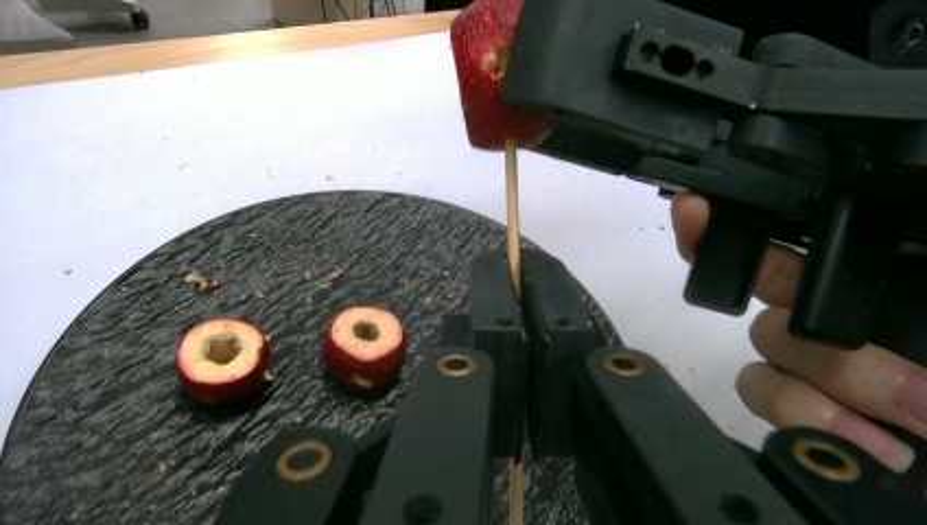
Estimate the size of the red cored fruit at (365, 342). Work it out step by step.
Real size ~ 3.1 cm
Opposite edges: (365, 307), (365, 390)
Size in pixels = 390 - 307 = 83 px
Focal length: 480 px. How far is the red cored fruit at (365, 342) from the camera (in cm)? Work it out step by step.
Distance = focal length * real size / size in pixels = 480 * 3.1 / 83 = 17.9 cm
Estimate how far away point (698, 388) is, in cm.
21.9
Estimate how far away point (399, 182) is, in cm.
28.9
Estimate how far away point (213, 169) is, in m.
0.267
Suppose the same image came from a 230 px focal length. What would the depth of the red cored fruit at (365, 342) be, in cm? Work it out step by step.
Distance = focal length * real size / size in pixels = 230 * 3.1 / 83 = 8.6 cm
